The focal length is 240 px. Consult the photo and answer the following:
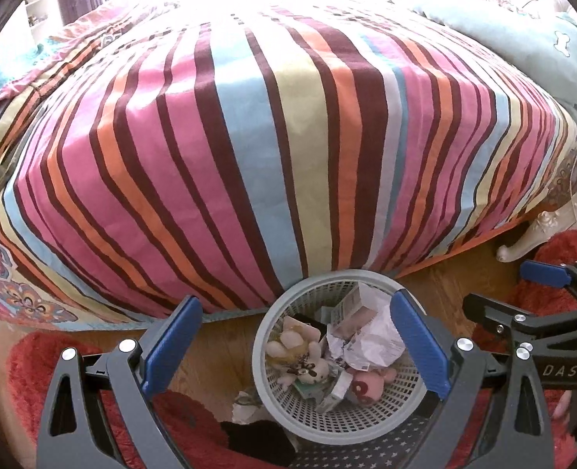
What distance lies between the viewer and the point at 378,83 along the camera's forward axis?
0.445 ft

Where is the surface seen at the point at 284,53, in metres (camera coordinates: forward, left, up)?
(0.137, 0.004, 0.130)

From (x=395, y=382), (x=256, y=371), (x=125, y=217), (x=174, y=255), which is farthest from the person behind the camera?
(x=395, y=382)

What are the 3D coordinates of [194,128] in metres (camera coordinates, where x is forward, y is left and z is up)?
(0.135, 0.061, 0.068)

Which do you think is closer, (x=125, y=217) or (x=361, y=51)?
(x=361, y=51)

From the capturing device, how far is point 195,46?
0.503ft

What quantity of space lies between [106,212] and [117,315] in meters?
0.234

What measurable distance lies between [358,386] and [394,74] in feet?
1.204

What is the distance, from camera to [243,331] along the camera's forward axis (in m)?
0.496

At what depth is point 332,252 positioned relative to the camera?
0.863ft

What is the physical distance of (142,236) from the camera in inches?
7.26

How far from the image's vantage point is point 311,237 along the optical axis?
0.774ft

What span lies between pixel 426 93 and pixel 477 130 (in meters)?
0.084

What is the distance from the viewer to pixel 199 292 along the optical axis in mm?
276

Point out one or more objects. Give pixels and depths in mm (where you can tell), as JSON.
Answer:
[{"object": "striped cover", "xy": [257, 154], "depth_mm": 156}, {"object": "crumpled wrapper", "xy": [247, 406], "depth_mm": 371}, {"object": "pink toy", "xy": [368, 386], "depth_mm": 276}, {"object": "grey mesh basket", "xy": [296, 419]}, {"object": "white carved furniture leg", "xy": [529, 236]}]

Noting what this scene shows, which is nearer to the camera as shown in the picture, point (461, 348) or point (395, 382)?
point (461, 348)

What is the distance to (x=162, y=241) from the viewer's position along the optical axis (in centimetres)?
19.4

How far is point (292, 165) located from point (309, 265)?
5.47 inches
